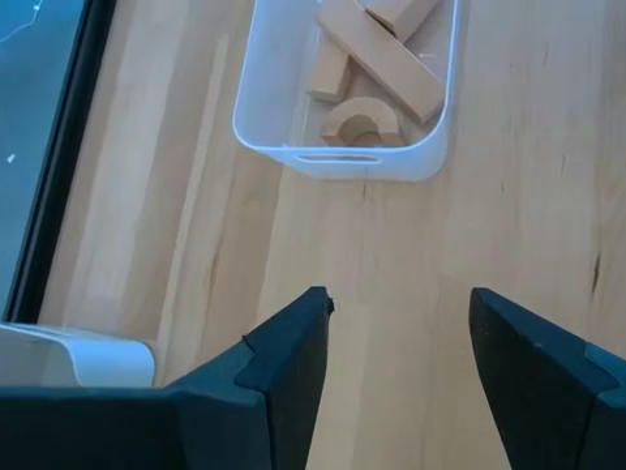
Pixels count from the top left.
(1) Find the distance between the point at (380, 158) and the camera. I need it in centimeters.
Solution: Somewhere near 25.9 cm.
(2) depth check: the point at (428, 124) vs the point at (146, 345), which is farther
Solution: Probably the point at (146, 345).
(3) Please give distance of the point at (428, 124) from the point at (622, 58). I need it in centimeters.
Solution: Somewhere around 14.0 cm.
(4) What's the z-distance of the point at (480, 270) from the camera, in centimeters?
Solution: It's 28.1 cm away.
